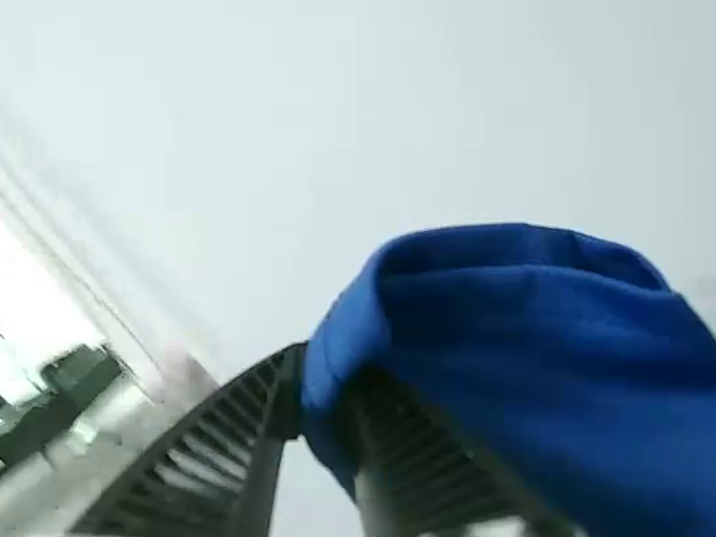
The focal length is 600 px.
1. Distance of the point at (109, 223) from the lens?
599 millimeters
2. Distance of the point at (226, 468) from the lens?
93 millimeters
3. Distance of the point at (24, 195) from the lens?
614 millimeters
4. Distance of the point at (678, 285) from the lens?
493 millimeters
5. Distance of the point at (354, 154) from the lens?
530 millimeters
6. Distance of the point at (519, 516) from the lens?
81 millimeters
